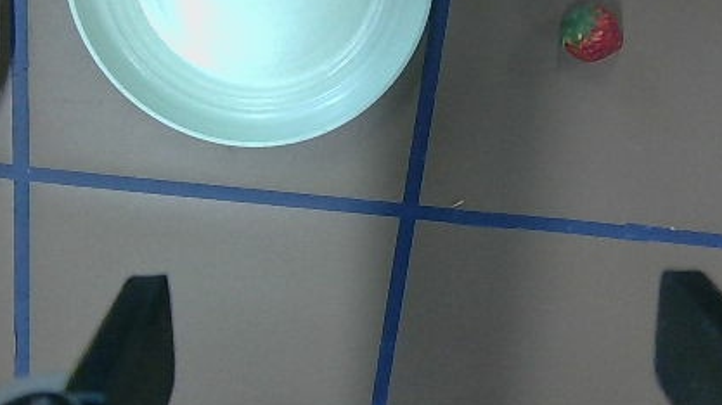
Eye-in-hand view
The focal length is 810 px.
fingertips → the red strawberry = 0.314 m.
